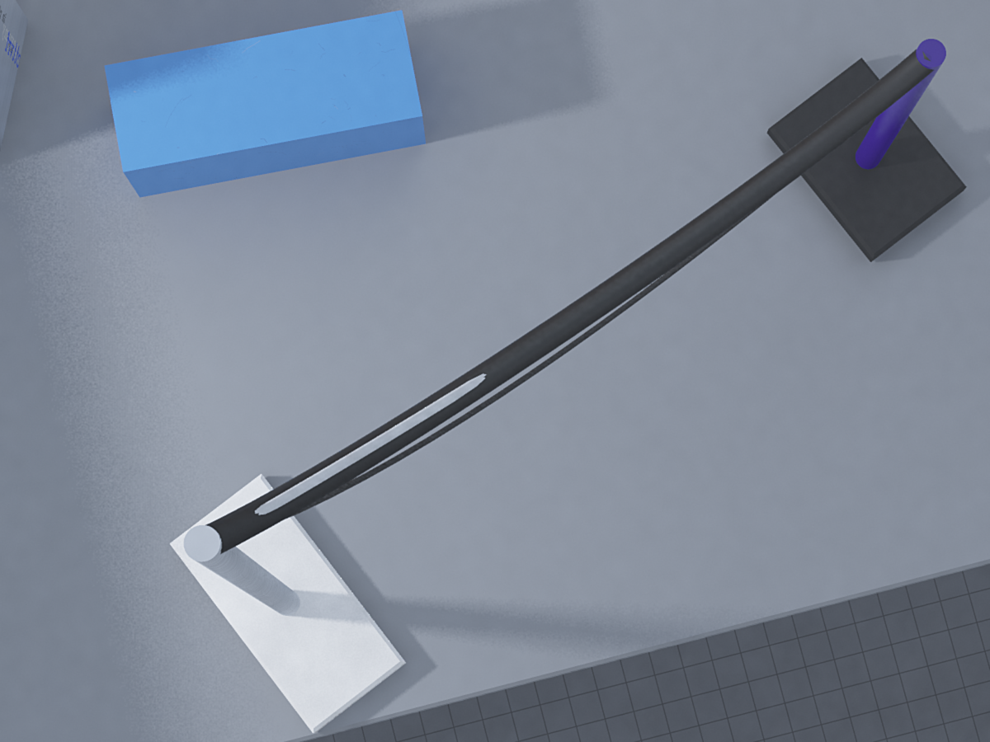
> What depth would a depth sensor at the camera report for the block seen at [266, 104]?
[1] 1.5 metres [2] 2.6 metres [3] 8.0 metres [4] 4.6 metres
[1] 1.5 metres
